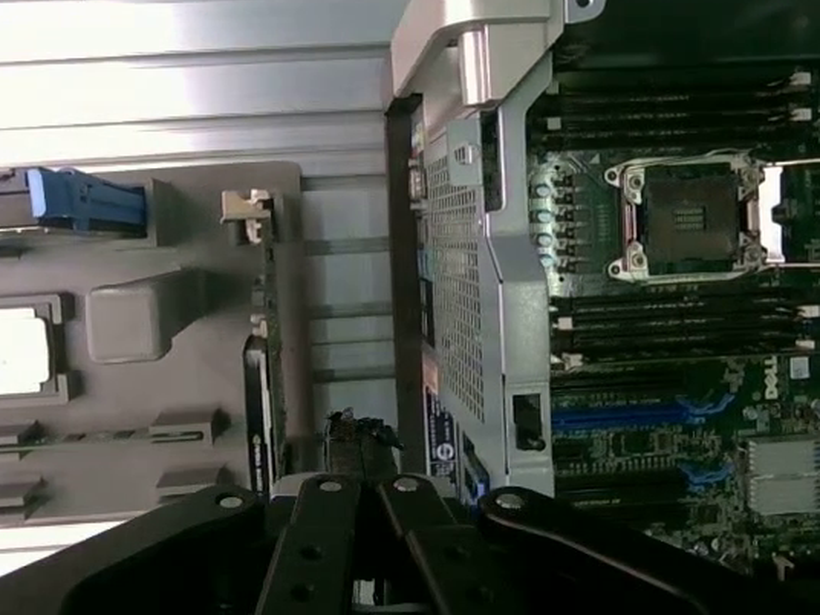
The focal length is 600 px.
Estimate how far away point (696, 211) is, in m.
0.359
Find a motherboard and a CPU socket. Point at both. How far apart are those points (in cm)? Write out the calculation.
Motherboard: pixel (675, 179), depth ≈ 35.8 cm
CPU socket: pixel (689, 205), depth ≈ 35.9 cm
Difference in the image plane ≈ 1.8 cm
Depth difference = 35.9 - 35.8 = 0.1 cm
Total distance = √(difference in the image plane² + depth difference²) = √(1.8² + 0.1²) = 1.8 cm
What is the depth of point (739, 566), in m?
0.369
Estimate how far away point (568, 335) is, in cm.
34.9
